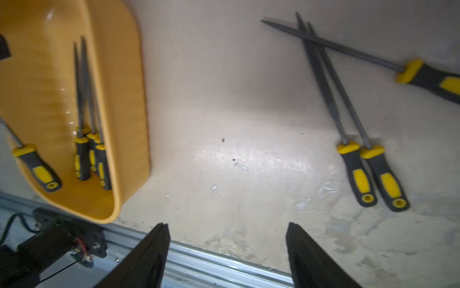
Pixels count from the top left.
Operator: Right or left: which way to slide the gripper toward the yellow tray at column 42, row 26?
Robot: left
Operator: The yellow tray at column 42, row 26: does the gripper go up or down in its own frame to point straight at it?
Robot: up
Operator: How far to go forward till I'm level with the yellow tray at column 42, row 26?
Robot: about 7.0 inches
